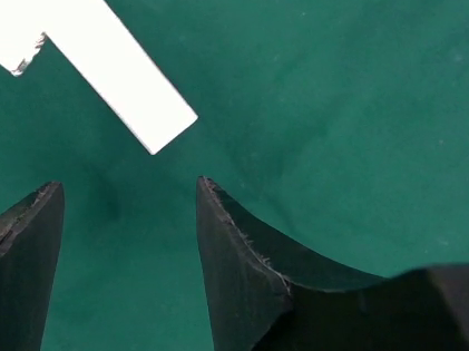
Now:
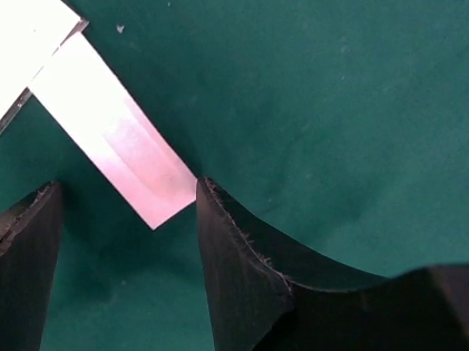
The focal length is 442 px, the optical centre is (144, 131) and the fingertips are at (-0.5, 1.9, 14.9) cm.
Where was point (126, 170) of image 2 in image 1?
[129, 101]
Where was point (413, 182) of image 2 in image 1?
[370, 99]
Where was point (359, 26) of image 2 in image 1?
out of view
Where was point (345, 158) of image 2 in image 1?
[311, 83]
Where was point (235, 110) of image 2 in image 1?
[217, 46]
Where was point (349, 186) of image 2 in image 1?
[316, 108]
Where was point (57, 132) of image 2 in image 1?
[69, 69]
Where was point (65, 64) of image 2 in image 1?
[76, 7]
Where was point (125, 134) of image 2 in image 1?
[127, 69]
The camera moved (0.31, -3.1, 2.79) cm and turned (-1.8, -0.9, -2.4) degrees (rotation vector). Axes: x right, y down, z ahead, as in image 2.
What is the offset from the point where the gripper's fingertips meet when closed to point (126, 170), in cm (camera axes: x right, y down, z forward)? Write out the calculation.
Same point in image 1: (129, 101)
Lens distortion: small
With the camera's turn undone = (129, 101) rotated by (1.8, 0.9, 2.4) degrees = (137, 87)
Disparity in y = 87 - 170 = -83 px
Pixels from centre = 87 - 131 = -44 px
Depth = (focal length * move down - pixels from centre * move ahead) / disparity = (442 * (-3.1) - (-44) * 2.79) / (-83) = (-1370.2 - (-122.76)) / (-83) = -1247.44 / (-83) = 15.0 cm
Right of the camera = (x - centre x) * depth / focal length = (126 - 144) * 15.0 / 442 = -0.6 cm
Down from the camera = (y - centre y) * depth / focal length = (170 - 131) * 15.0 / 442 = 1.3 cm
From the fingertips = (right, down, depth) - fingertips = (-0.6, 1.3, 15.0) - (-0.5, 1.9, 14.9) = (-0.1, -0.6, 0.1) cm
Between the fingers? maybe
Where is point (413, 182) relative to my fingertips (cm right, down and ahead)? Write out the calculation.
Same point in image 1: (370, 99)
Lens distortion: small
With the camera's turn undone = (370, 99) rotated by (1.8, 0.9, 2.4) degrees = (381, 94)
Disparity in y = 94 - 182 = -88 px
Pixels from centre = 94 - 131 = -37 px
Depth = (focal length * move down - pixels from centre * move ahead) / disparity = (442 * (-3.1) - (-37) * 2.79) / (-88) = (-1370.2 - (-103.23)) / (-88) = -1266.97 / (-88) = 14.4 cm
Right of the camera = (x - centre x) * depth / focal length = (413 - 144) * 14.4 / 442 = 8.8 cm
Down from the camera = (y - centre y) * depth / focal length = (182 - 131) * 14.4 / 442 = 1.7 cm
From the fingertips = (right, down, depth) - fingertips = (8.8, 1.7, 14.4) - (-0.5, 1.9, 14.9) = (9.3, -0.2, -0.5) cm
Between the fingers? no
